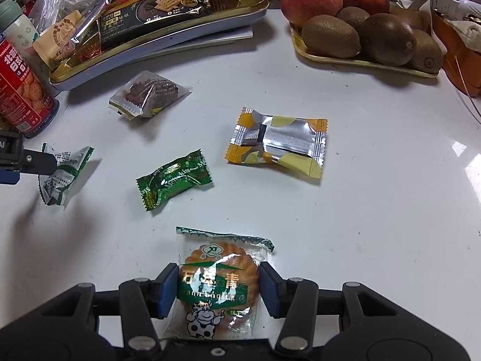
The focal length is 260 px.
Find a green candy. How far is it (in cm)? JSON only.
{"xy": [175, 179], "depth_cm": 19.6}
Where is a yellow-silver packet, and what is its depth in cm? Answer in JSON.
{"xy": [279, 141], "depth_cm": 19.1}
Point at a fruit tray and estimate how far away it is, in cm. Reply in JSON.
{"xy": [366, 63], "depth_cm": 21.7}
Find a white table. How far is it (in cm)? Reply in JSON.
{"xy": [369, 221], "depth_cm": 16.9}
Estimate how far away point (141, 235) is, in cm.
20.0
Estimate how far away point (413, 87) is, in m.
0.210
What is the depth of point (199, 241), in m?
0.153
